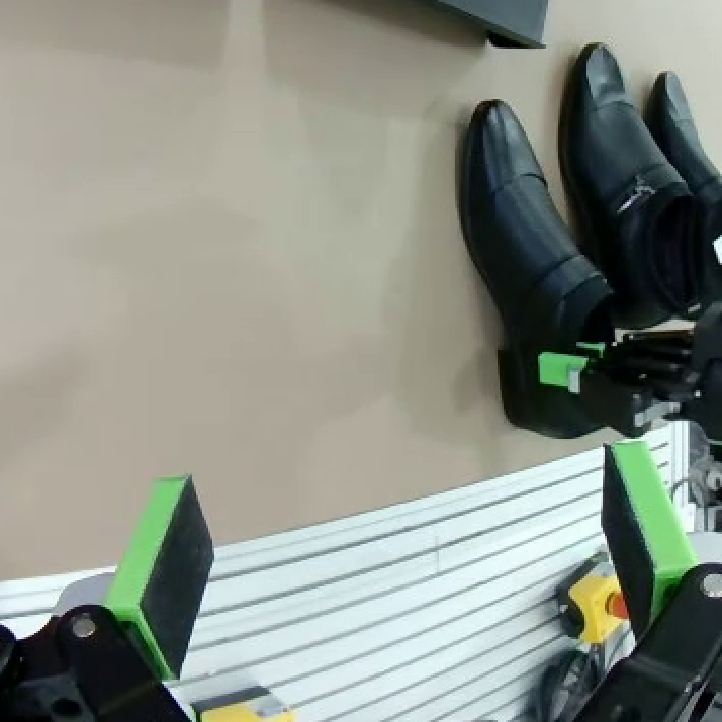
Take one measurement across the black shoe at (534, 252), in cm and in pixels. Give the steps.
Real size ≈ 26.9 cm
Opposite edges: (499, 101), (577, 436)
Size in the image = √((577 - 499)² + (436 - 101)²) = 344 px
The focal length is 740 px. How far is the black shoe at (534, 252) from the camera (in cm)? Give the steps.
Distance from the camera = focal length · real size / size in the image = 740 · 26.9 / 344 = 57.9 cm
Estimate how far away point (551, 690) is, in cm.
81.3
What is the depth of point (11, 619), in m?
0.463
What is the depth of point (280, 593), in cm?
61.2
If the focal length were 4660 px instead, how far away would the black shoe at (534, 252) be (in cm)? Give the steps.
Distance from the camera = focal length · real size / size in the image = 4660 · 26.9 / 344 = 364.4 cm
